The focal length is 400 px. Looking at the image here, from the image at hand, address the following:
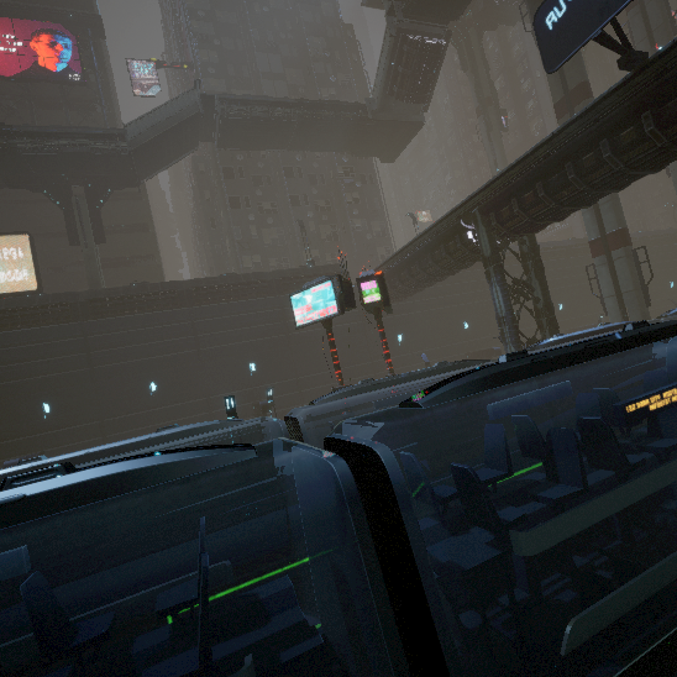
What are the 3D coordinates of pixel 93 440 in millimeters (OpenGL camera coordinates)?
(-14184, -5952, -23390)

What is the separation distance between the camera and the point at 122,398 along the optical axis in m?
24.4

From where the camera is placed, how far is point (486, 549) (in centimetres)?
424

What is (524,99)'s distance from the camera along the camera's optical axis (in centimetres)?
6045

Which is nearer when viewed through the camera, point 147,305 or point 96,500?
point 96,500

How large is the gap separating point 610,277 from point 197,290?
26.2 metres

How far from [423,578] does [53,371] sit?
26.3 metres

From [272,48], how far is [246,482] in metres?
47.5

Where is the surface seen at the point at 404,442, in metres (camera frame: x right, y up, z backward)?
(1.85, -2.91, -10.82)

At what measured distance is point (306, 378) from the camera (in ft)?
92.4

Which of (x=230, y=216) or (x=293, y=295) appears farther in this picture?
(x=230, y=216)

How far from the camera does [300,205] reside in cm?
4114

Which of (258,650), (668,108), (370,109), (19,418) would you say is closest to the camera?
(258,650)

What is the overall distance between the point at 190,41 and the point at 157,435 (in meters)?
44.5

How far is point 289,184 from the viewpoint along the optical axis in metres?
40.9

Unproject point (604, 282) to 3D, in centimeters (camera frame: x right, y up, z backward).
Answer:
(1630, 341, -2362)

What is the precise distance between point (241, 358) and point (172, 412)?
539cm

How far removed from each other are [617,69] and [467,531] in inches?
3745

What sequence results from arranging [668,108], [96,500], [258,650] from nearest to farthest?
[96,500]
[258,650]
[668,108]

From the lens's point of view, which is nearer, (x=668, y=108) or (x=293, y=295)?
(x=668, y=108)

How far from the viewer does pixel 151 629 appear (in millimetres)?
8043

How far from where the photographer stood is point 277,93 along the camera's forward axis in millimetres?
42259

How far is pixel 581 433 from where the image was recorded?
5178 millimetres
